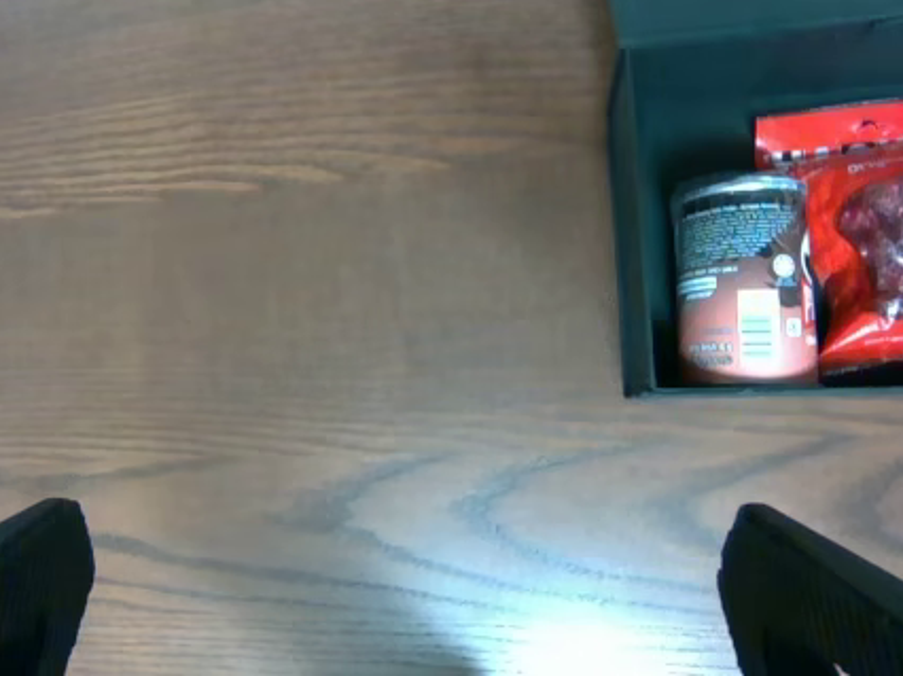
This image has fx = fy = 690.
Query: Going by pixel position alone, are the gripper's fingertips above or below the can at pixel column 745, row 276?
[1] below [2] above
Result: 1
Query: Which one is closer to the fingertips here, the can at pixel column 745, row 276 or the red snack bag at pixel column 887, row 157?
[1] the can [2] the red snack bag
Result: 1
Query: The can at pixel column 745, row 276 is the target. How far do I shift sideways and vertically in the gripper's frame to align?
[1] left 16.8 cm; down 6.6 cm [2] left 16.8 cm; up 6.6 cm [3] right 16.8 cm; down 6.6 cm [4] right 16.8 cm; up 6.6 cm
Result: 3
